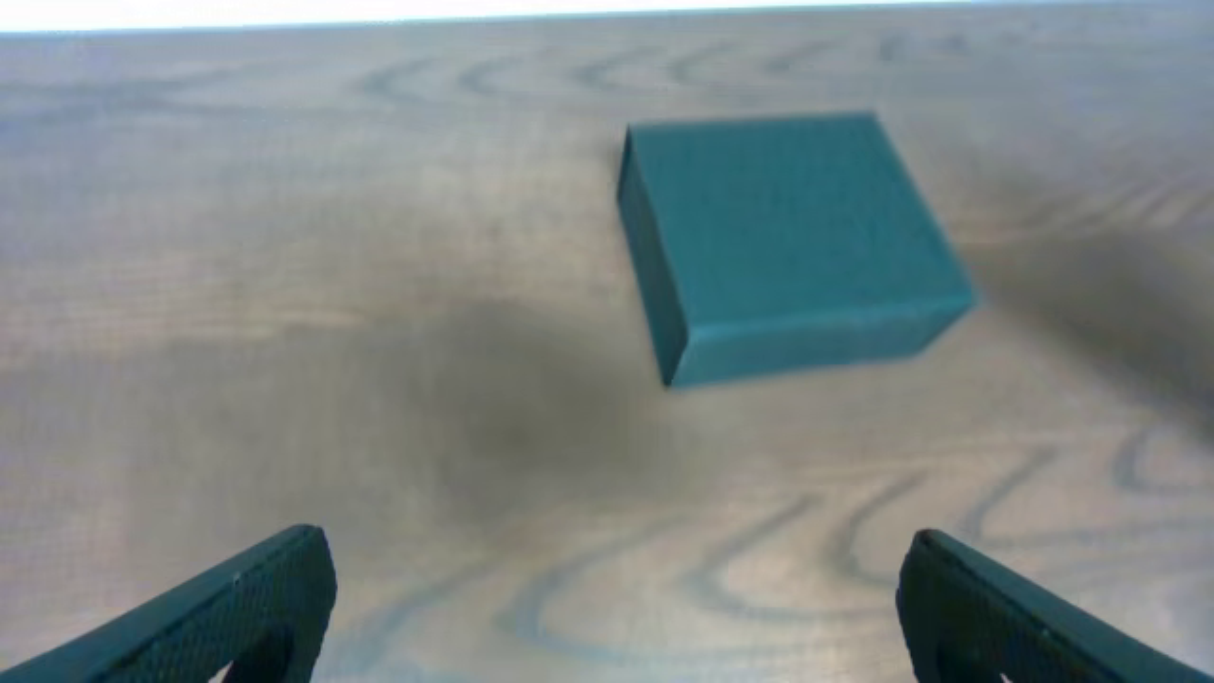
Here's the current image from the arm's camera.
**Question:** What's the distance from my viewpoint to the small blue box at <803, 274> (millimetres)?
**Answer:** 398

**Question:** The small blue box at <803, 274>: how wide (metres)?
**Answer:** 0.214

